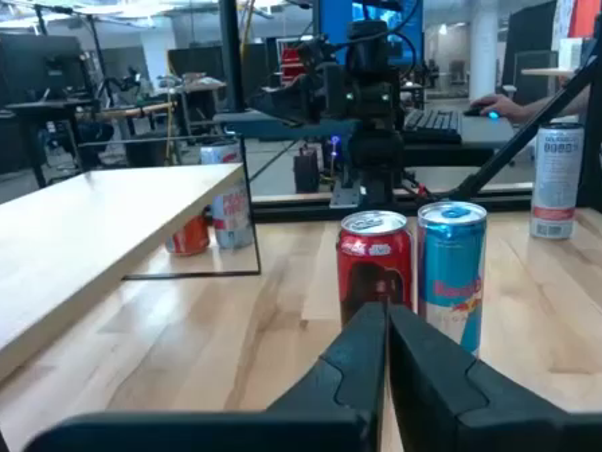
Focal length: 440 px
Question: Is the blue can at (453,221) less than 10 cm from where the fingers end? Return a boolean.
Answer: false

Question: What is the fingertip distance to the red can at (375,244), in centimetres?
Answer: approx. 22.7 cm

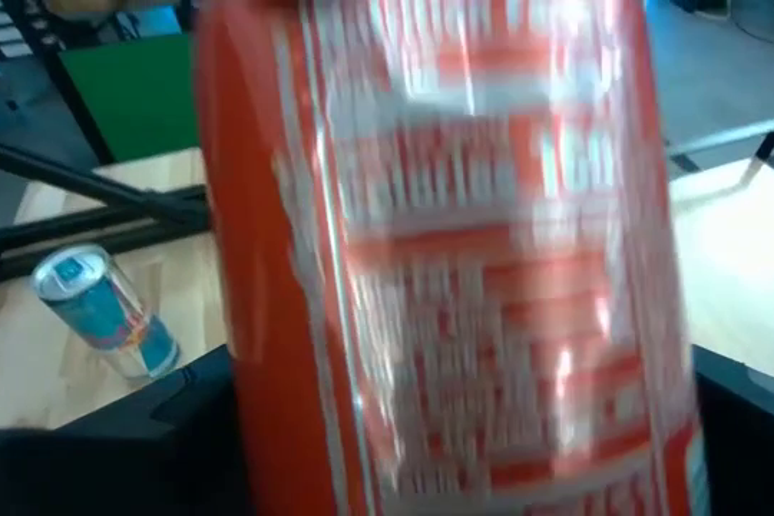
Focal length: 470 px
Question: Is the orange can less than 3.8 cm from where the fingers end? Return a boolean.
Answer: false

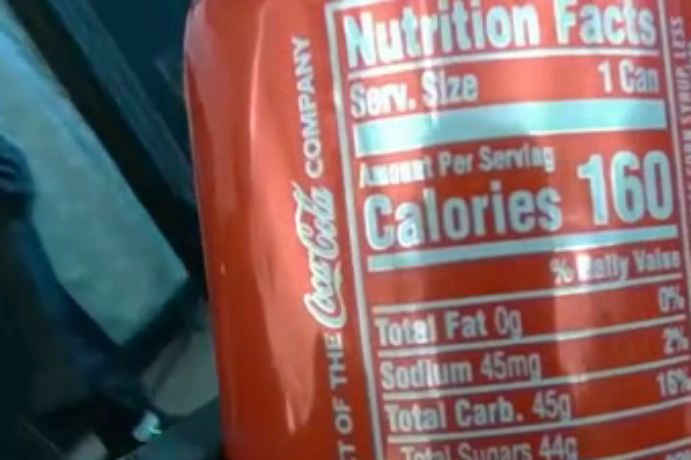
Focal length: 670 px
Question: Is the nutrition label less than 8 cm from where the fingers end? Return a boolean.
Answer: true

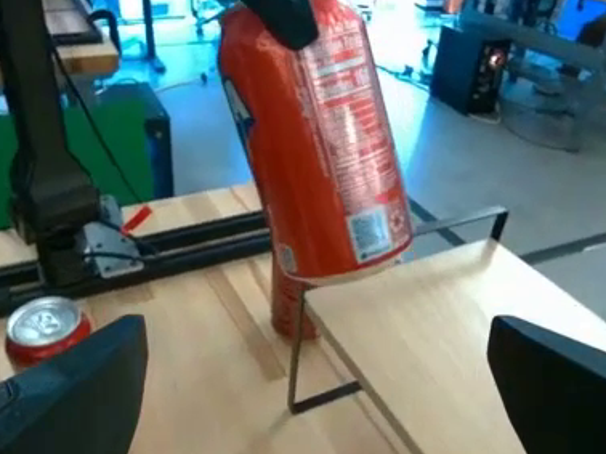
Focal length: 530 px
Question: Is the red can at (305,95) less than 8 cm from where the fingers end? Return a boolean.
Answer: false

